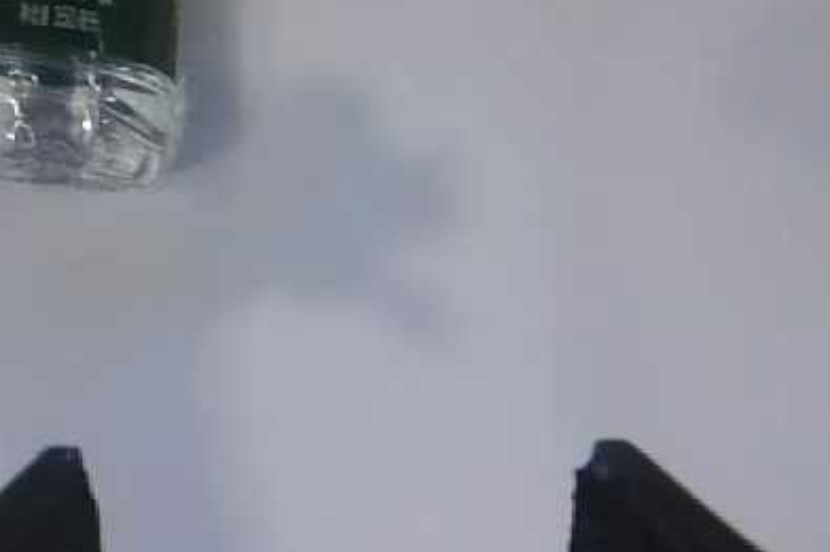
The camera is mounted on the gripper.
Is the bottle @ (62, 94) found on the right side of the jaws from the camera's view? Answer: no
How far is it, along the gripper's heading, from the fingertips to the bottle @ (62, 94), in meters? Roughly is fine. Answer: 0.16 m more.
